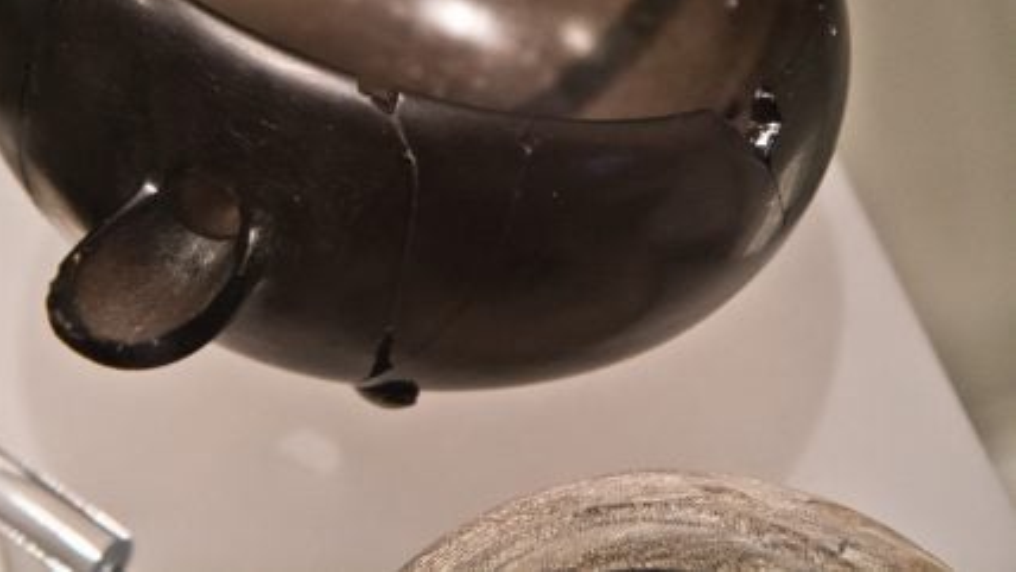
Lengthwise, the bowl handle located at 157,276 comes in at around 3.3 cm.
